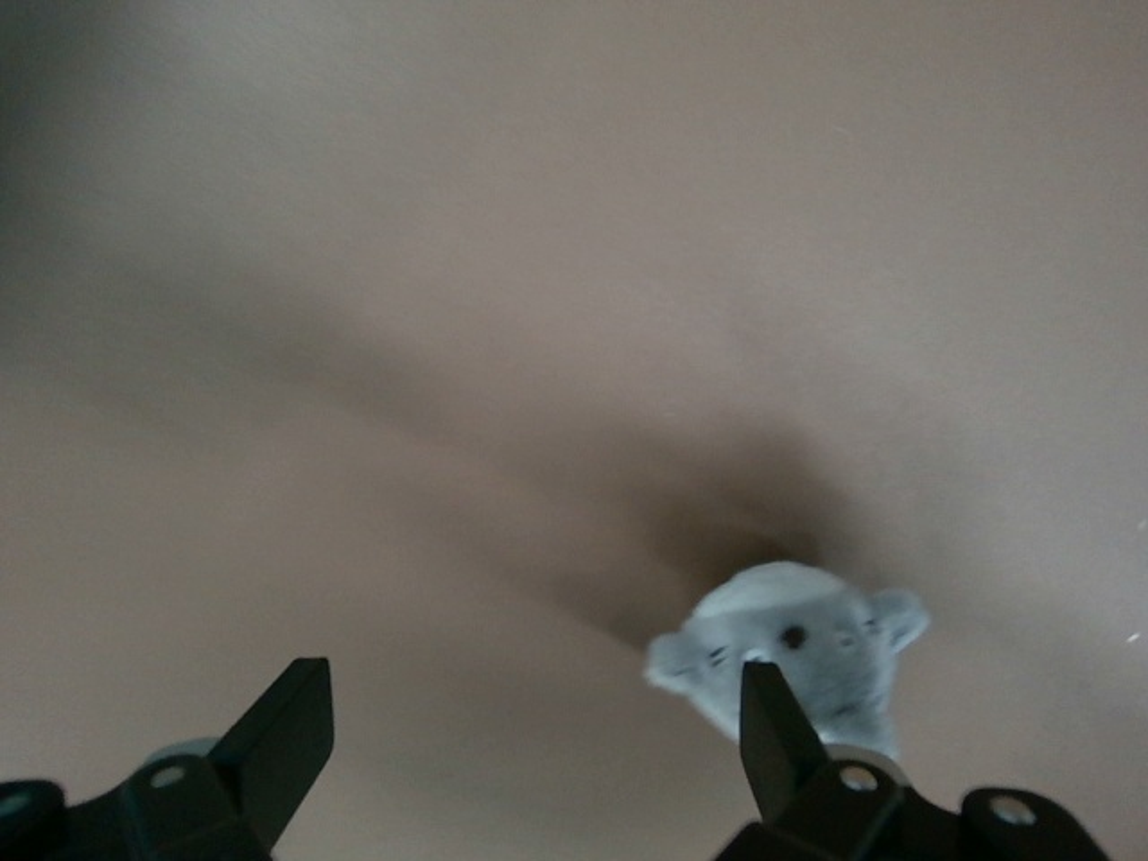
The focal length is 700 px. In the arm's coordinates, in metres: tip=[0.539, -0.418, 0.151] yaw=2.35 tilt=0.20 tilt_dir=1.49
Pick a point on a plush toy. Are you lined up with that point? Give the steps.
Plush toy: pixel (834, 637)
Where the gripper would land: (510, 494)
Error right in the picture: about 0.136 m
Error up in the picture: about -0.059 m
Picture right, in the arm's axes = (cos(yaw), sin(yaw)) = (cos(2.35), sin(2.35)) = (-0.703, 0.711)
Picture up, in the arm's axes = (-sin(yaw), cos(yaw)) = (-0.711, -0.703)
Move = error right * picture right + error up * picture up = 0.136 * (-0.703, 0.711) + (-0.059) * (-0.711, -0.703) = (-0.054, 0.138) m
New position = tip + move = (0.539, -0.418) + (-0.054, 0.138) = (0.485, -0.280) m
Length of the move = sqrt((-0.054)^2 + 0.138^2) = 0.148 m
Lined up (within 0.02 m)? 0.148 >= 0.02, so no
